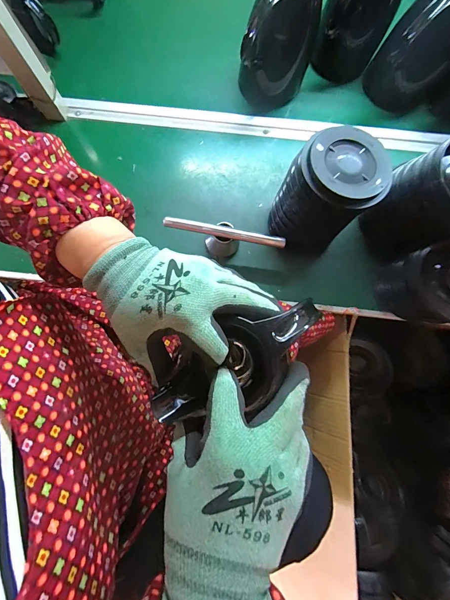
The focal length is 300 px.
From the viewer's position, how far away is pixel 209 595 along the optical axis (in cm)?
18.5

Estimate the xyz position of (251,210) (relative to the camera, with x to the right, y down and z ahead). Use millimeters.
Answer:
(49, -174, 560)

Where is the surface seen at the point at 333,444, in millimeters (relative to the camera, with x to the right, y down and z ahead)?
(189, 249, 575)

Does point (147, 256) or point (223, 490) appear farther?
point (147, 256)

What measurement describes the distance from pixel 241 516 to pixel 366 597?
68.3 centimetres

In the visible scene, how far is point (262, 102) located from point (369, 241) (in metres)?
0.369

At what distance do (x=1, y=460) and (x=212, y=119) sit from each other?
2.018 ft

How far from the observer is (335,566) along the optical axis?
0.549 m

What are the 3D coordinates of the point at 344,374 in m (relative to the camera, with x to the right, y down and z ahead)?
(0.214, 0.129, 0.576)

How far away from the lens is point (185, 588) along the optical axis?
188 mm

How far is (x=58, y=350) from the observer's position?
260mm

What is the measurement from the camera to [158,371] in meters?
0.246

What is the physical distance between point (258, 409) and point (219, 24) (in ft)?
3.293

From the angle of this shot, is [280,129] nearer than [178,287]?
No

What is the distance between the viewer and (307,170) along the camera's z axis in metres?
0.390

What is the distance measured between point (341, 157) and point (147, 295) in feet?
1.087

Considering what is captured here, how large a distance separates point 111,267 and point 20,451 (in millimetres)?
140

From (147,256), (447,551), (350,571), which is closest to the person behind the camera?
(147,256)

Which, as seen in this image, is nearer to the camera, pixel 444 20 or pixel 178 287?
pixel 178 287

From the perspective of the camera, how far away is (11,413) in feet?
0.684

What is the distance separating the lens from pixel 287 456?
21.9 cm

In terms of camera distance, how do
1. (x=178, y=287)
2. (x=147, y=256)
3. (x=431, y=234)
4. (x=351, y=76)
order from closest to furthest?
1. (x=178, y=287)
2. (x=147, y=256)
3. (x=431, y=234)
4. (x=351, y=76)

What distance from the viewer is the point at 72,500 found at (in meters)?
0.234
